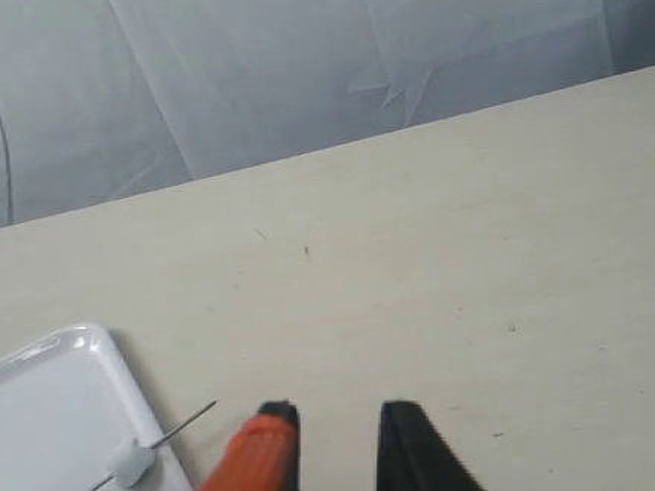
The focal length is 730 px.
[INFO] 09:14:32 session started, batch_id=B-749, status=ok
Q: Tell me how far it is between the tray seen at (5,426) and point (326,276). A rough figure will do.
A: 22 cm.
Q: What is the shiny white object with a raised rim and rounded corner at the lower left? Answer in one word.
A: Tray
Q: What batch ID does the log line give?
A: The batch ID in the log line is B-749.
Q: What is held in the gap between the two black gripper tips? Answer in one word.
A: Nothing
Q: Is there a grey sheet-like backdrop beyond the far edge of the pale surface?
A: Yes, a grey sheet-like backdrop is visible beyond the far edge.
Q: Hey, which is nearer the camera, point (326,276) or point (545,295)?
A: Point (545,295).
